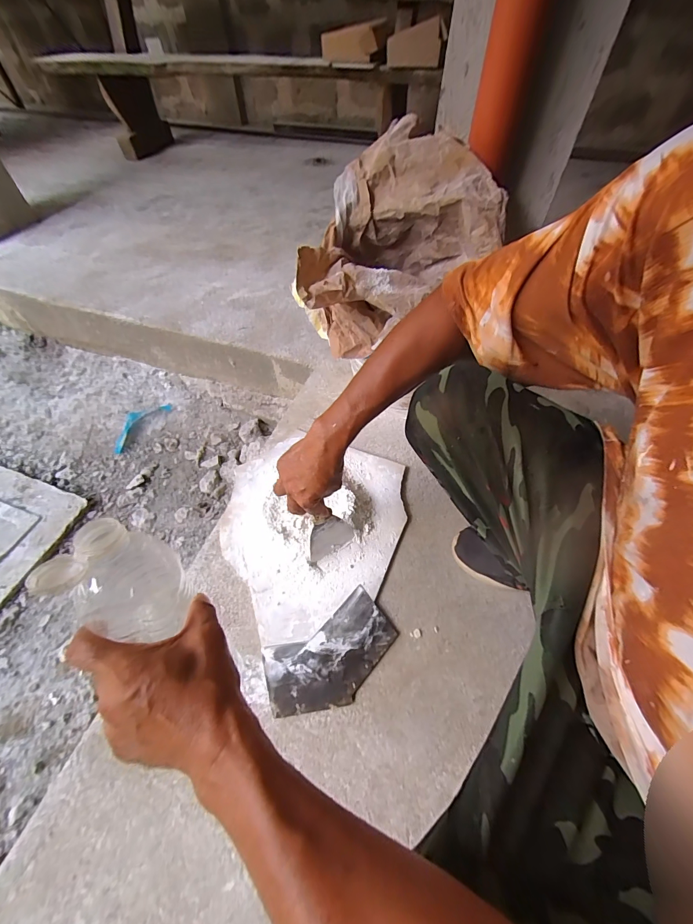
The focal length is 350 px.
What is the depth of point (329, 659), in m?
0.561
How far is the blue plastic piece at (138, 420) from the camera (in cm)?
117.1
